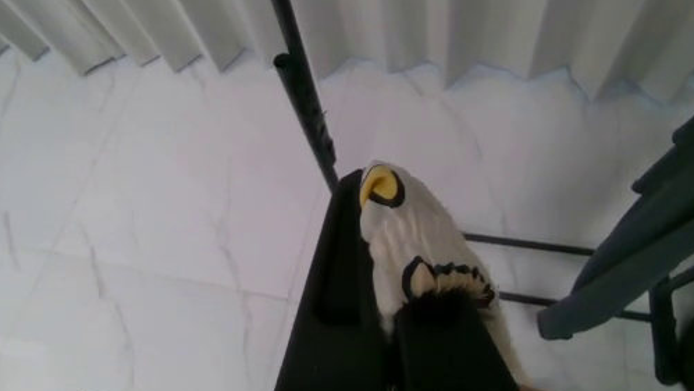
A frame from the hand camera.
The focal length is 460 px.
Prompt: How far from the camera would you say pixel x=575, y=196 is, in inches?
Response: Approximately 48.3 inches

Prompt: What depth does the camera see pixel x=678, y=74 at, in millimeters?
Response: Approximately 1200 millimeters

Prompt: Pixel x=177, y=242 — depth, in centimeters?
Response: Approximately 133.4 centimeters

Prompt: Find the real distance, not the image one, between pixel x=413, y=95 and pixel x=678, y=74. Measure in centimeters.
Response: Approximately 69.6 centimeters

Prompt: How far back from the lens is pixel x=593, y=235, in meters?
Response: Approximately 1.171 meters

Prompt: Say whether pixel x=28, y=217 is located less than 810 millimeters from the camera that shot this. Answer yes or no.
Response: No

